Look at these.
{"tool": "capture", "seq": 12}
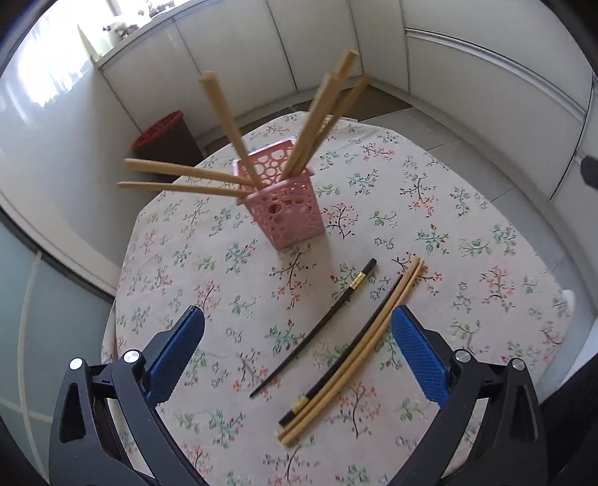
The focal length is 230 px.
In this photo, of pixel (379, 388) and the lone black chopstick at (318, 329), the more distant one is the lone black chopstick at (318, 329).
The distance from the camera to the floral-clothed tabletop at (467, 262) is 8 in.
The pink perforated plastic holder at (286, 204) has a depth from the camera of 9 in.
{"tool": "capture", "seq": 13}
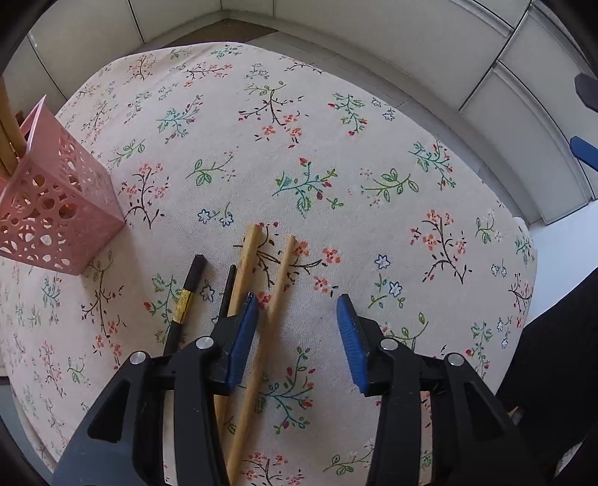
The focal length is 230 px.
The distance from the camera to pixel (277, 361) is 5 in.
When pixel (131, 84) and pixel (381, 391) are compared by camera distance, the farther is pixel (131, 84).
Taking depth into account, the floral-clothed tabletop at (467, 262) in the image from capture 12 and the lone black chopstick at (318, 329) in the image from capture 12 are 7 in apart.
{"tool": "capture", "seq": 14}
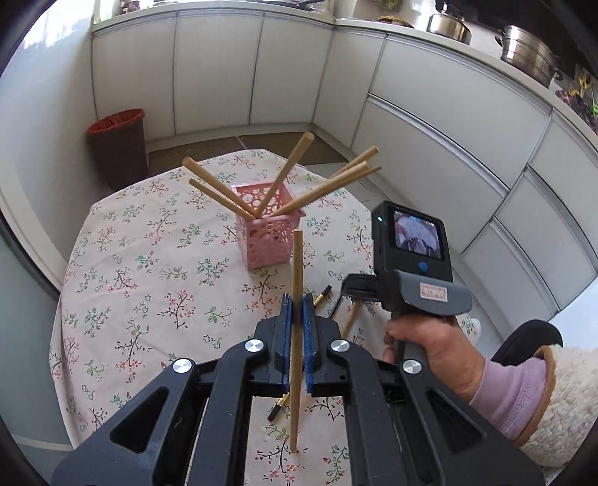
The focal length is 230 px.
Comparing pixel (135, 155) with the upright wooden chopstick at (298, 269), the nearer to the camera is the upright wooden chopstick at (298, 269).
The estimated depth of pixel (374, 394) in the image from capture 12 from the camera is 7 in.
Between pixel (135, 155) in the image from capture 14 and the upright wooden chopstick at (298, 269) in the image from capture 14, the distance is 38 in.
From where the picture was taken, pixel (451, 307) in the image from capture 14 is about 5 in away.
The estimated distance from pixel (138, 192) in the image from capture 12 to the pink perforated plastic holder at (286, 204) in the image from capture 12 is 32 in.
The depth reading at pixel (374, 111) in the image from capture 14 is 35 in.
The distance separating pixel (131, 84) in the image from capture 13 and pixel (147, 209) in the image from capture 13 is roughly 8 in.
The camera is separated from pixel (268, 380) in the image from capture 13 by 4 in.
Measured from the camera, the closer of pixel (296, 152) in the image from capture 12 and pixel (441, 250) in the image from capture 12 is pixel (296, 152) in the image from capture 12.
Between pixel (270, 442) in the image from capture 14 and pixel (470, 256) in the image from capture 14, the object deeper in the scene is pixel (470, 256) in the image from capture 14.
